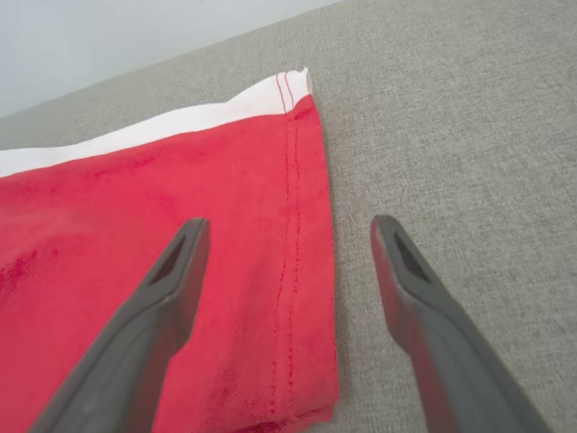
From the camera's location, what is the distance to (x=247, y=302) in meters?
0.153

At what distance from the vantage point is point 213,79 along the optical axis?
0.971ft

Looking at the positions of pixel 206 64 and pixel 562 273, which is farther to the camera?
pixel 206 64

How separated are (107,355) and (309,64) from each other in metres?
0.224

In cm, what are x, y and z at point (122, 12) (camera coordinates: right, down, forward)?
(-19.3, -23.9, 47.6)

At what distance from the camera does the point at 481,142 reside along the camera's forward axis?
16.3 cm

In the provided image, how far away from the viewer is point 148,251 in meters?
0.183

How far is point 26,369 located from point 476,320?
0.554 feet

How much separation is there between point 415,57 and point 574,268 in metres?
0.143

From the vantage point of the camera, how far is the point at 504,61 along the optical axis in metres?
0.190

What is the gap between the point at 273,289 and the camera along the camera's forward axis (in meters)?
0.154

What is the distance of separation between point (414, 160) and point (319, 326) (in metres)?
0.082

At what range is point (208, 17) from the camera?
18.74 inches

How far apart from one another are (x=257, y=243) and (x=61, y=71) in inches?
19.73

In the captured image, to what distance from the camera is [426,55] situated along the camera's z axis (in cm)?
21.5

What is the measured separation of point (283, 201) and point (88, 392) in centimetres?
12.5

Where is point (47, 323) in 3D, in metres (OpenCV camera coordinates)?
(-0.102, 0.045, 0.173)

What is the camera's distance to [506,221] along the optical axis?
0.451 ft

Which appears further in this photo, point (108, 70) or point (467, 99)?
point (108, 70)

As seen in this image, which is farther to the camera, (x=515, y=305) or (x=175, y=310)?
(x=515, y=305)

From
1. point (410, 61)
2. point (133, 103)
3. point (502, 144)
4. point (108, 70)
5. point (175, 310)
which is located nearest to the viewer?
point (175, 310)

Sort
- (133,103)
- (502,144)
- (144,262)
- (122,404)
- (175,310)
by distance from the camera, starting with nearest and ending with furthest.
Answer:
(122,404), (175,310), (502,144), (144,262), (133,103)

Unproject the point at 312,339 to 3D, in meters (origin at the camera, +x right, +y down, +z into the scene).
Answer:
(0.008, 0.041, 0.135)
